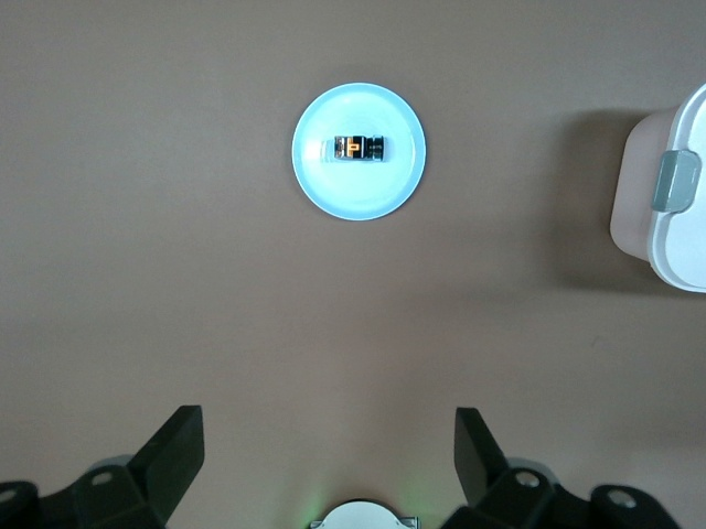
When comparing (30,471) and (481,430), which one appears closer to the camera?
(481,430)

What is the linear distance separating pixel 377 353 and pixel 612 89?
503mm

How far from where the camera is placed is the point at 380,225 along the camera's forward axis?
0.630m

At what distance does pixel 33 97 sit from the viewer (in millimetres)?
607

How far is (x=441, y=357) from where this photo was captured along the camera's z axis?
66.9cm

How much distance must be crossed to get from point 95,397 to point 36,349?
0.119 m

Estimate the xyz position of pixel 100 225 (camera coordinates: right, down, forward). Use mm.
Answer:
(-387, -67, 642)

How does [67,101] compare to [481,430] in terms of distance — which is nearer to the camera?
[481,430]

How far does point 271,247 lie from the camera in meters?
0.641

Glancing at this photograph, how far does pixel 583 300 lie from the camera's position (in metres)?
0.644

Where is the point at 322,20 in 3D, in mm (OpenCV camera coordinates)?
(-46, -338, 576)

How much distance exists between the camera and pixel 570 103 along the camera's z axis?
23.13 inches

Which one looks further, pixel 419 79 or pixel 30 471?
pixel 30 471

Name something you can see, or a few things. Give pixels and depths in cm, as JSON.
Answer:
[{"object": "pale blue round plate", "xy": [359, 152], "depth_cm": 58.5}]

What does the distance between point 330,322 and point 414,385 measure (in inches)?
6.61

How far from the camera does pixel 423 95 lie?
59.2 centimetres

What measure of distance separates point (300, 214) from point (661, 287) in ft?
1.805

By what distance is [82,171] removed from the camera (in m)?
0.627
